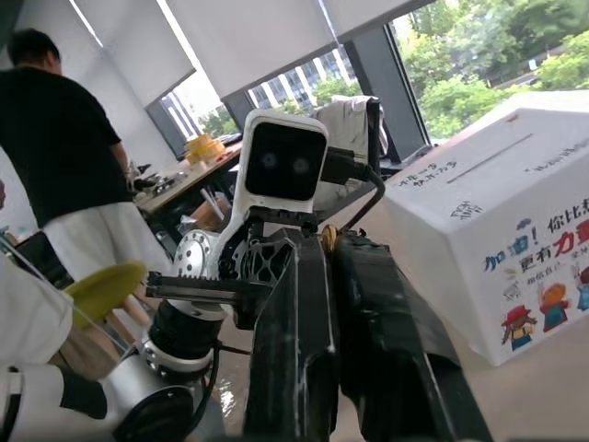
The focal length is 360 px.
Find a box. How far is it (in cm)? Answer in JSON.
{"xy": [490, 212], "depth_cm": 24.2}
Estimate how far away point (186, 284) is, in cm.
16.7
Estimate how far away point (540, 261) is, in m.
0.26
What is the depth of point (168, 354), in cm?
31.1
